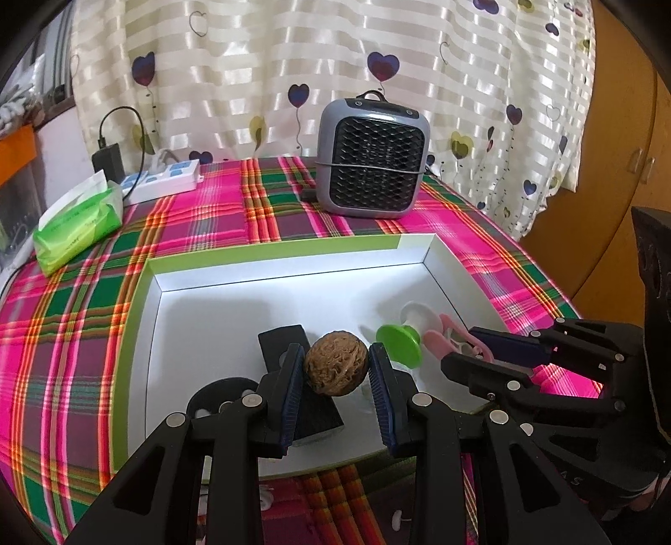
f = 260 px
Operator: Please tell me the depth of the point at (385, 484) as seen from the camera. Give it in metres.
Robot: 0.105 metres or so.
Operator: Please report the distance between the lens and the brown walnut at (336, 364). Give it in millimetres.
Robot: The depth is 104 millimetres.
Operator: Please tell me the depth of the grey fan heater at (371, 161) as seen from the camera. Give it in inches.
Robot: About 9.3 inches from the camera.
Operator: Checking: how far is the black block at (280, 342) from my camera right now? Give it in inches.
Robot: The depth is 5.4 inches.
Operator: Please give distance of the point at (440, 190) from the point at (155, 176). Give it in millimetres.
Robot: ~464 millimetres
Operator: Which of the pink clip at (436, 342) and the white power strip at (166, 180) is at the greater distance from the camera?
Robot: It's the white power strip.
